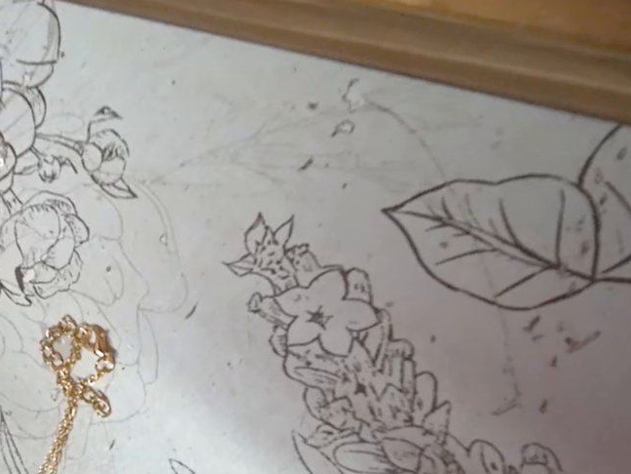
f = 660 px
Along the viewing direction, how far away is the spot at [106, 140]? Roughly 0.18 meters
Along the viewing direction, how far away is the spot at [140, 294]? Roughly 0.17 meters
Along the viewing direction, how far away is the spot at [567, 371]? Roughly 0.15 meters
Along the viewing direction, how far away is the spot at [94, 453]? Roughly 0.17 meters
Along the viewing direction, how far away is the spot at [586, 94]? Roughly 0.15 meters
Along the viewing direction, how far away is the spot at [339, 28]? Roughly 0.15 meters
